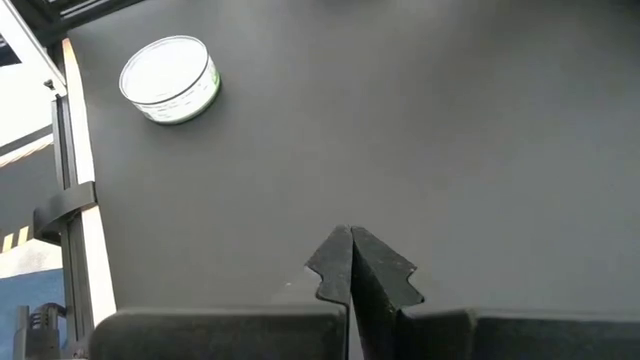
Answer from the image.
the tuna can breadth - 3.1 in
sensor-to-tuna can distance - 11.5 in
